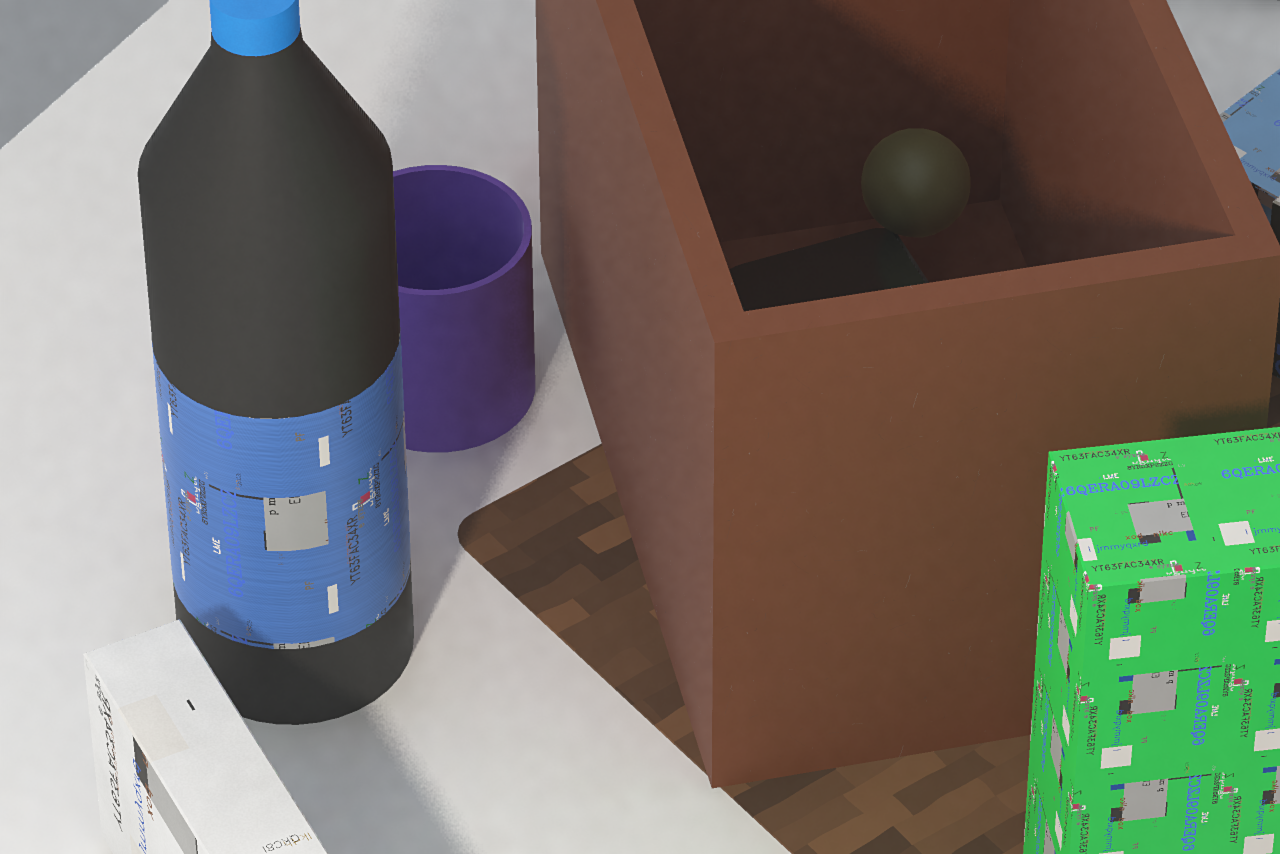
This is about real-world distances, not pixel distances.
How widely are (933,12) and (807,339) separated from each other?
33.1 cm

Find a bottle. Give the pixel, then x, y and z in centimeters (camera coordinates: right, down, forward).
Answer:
(279, 373), at (-12.5, -1.9, 195.0)

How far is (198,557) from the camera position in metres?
2.03

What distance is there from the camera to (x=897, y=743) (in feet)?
6.73

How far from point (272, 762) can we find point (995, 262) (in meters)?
0.39

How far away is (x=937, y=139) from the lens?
2.19 m

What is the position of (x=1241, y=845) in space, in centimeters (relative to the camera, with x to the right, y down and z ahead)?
(20.5, 14.3, 192.1)

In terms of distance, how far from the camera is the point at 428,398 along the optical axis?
215.6 centimetres

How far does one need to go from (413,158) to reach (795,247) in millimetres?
166

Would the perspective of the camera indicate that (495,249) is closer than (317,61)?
No

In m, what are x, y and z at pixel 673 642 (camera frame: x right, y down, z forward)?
(0.012, 0.080, 2.080)

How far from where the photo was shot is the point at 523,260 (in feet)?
7.01

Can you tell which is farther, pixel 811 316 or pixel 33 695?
pixel 33 695

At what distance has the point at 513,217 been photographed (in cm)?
216.5

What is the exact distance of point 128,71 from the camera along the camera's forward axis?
7.688 ft

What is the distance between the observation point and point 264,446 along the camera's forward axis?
1974mm

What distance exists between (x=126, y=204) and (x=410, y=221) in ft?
0.50
